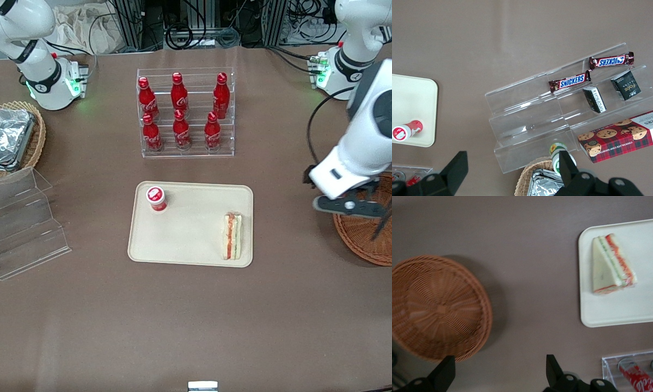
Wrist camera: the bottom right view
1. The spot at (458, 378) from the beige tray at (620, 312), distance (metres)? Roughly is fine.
Roughly 0.54m
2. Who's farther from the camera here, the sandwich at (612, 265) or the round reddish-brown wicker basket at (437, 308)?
The round reddish-brown wicker basket
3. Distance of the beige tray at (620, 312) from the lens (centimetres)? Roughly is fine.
Roughly 44cm
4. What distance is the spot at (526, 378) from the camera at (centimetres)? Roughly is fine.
Roughly 50cm
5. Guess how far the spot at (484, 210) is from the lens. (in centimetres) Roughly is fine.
Roughly 40cm
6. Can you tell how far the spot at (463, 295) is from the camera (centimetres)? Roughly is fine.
Roughly 44cm
